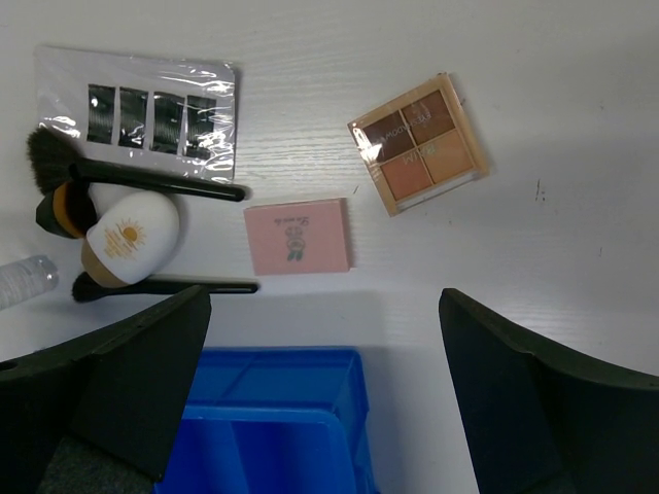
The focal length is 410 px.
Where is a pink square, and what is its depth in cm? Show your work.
Pixel: (296, 237)
Endpoints: (294, 202), (301, 273)
Apparent size = sqrt((301 - 294)^2 + (273 - 202)^2) = 71 px
Real size: about 5.2 cm
Depth = focal length * real size / apparent size = 410 * 5.2 / 71 = 30.0 cm
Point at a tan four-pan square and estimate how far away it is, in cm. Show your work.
Pixel: (417, 144)
Endpoints: (368, 168), (468, 122)
Apparent size = sqrt((468 - 368)^2 + (168 - 122)^2) = 110 px
Real size: about 6.8 cm
Depth = focal length * real size / apparent size = 410 * 6.8 / 110 = 25.3 cm
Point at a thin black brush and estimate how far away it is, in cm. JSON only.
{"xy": [85, 290], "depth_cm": 35.1}
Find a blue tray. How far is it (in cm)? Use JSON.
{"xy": [310, 416], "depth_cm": 23.6}
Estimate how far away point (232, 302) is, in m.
0.328
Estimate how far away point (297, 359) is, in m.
0.311
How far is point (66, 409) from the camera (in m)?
0.072
